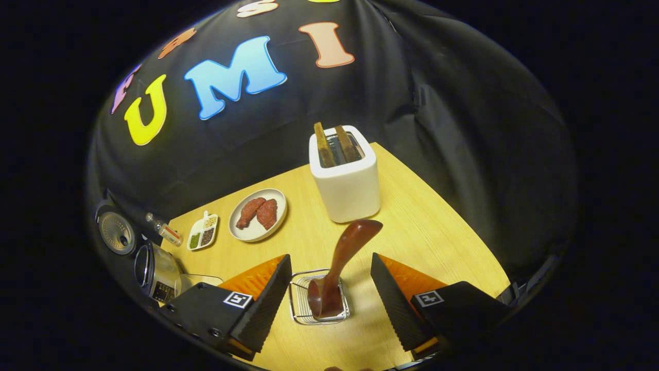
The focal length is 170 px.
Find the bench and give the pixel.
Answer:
(422, 232)

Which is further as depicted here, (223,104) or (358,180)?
(223,104)

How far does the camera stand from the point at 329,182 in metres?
0.274

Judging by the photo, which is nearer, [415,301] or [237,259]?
[415,301]

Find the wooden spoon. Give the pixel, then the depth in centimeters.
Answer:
[337, 268], 15.9 centimeters

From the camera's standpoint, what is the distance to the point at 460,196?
58.9 centimetres

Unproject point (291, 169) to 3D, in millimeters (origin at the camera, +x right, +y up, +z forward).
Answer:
(-162, 93, 647)

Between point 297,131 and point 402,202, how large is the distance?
453 mm

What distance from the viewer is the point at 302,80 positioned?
450 millimetres

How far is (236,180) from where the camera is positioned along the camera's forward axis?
0.588 m

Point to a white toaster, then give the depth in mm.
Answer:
(345, 181), 275 mm

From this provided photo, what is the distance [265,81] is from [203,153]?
37.7cm

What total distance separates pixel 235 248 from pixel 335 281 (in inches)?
13.49

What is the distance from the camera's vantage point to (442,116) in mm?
508

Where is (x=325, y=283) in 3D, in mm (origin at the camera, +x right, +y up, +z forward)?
(-7, -126, 167)

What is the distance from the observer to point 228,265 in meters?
0.328

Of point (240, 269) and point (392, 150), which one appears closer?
point (240, 269)

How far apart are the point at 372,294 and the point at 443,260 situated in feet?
0.500

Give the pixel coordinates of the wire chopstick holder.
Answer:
(300, 300)

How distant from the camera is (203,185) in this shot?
21.34 inches

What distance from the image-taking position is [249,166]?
577 millimetres
